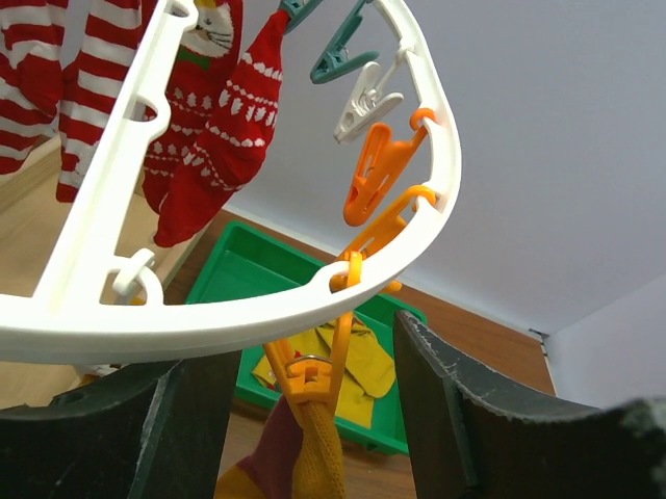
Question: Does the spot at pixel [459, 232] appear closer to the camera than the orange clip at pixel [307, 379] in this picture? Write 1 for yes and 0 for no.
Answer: 0

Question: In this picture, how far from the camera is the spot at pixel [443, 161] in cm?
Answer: 17.6

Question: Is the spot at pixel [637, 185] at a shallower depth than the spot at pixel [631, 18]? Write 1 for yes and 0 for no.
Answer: 0

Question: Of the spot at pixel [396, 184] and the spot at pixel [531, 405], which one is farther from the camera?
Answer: spot at pixel [396, 184]

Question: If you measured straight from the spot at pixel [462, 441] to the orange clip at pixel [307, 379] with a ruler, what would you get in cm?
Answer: 8.3

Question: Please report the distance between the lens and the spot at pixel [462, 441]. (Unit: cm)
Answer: 7.0

